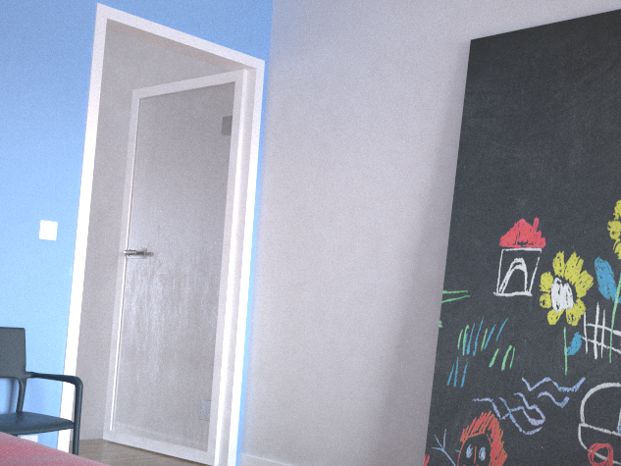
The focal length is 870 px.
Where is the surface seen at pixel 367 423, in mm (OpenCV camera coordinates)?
(254, 853, 3896)

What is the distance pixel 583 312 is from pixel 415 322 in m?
0.85

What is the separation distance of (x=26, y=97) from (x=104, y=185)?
202 centimetres

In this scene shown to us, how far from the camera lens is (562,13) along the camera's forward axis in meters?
3.46

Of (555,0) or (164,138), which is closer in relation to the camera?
(555,0)

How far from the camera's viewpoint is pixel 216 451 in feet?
14.4

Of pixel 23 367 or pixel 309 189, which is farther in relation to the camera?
pixel 309 189

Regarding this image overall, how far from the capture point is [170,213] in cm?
485

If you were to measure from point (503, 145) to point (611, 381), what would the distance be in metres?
1.02

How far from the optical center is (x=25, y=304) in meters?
3.59

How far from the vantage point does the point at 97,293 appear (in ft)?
18.1

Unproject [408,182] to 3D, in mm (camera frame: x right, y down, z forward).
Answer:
(437, -223, 3893)

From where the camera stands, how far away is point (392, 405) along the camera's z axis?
3.81 metres

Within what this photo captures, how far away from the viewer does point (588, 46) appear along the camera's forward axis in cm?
332

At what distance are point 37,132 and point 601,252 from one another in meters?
2.30

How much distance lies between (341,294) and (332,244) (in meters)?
0.25

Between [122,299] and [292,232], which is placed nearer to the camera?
[292,232]

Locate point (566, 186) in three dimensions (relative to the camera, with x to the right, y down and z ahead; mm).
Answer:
(949, -171, 3256)

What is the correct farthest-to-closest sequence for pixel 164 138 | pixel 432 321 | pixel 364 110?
pixel 164 138, pixel 364 110, pixel 432 321

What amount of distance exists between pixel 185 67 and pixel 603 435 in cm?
324

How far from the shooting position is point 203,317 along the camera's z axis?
4.58 meters

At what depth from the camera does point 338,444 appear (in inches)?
157

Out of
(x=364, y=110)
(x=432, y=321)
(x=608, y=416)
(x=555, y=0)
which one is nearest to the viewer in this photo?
(x=608, y=416)
